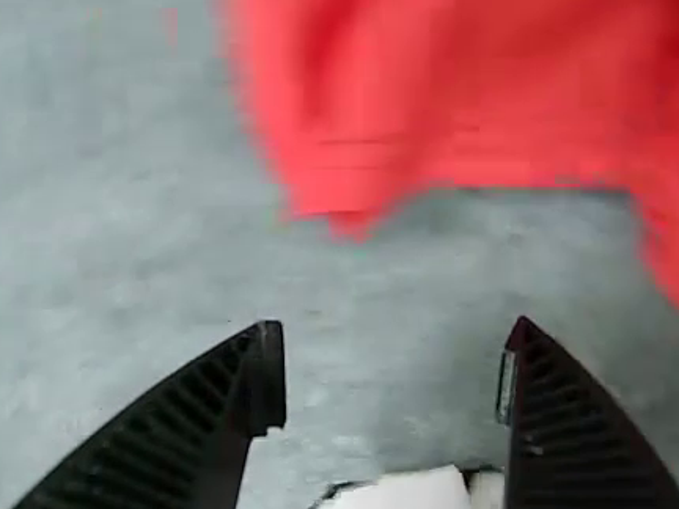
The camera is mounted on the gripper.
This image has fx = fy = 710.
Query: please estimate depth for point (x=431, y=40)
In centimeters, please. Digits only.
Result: 21.0
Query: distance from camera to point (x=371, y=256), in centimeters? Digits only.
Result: 23.5
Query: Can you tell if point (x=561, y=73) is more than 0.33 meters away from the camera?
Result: No
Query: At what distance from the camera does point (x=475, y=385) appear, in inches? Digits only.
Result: 9.6
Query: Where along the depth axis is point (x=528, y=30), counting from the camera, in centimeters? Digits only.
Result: 21.1
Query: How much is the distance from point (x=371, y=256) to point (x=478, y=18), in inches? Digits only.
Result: 3.2
